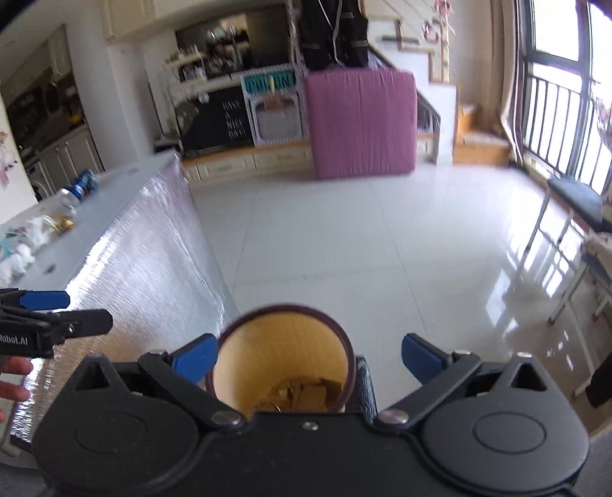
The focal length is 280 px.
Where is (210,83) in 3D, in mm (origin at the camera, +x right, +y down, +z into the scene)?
(-748, -1334, 1678)

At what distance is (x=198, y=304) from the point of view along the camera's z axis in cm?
60.2

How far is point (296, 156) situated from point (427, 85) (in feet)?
3.71

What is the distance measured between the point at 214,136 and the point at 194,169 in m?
0.31

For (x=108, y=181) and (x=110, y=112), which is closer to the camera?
(x=108, y=181)

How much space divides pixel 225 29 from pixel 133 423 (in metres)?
2.26

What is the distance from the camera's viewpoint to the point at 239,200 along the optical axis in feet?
6.25

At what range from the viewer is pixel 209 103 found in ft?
5.86

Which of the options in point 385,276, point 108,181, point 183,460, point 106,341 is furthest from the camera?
point 385,276

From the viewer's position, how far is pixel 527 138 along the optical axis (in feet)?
5.97

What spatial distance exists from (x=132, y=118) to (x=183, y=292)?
214.7cm

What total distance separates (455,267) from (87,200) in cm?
140.8

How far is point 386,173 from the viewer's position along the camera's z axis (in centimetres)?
190.2

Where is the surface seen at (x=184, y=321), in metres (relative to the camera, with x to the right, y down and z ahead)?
(-0.263, 0.115, 0.534)

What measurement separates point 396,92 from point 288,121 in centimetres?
78.5

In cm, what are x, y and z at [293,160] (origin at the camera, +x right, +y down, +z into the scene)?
(-14.9, -79.4, 206.1)

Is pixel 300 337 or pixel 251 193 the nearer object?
pixel 300 337

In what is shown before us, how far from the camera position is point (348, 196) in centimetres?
178.0

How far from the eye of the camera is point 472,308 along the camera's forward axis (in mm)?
1051

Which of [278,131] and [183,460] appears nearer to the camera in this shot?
[183,460]

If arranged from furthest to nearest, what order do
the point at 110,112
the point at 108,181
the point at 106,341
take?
the point at 110,112 → the point at 108,181 → the point at 106,341

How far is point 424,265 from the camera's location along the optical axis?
126.2cm

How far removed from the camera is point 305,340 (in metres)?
0.56
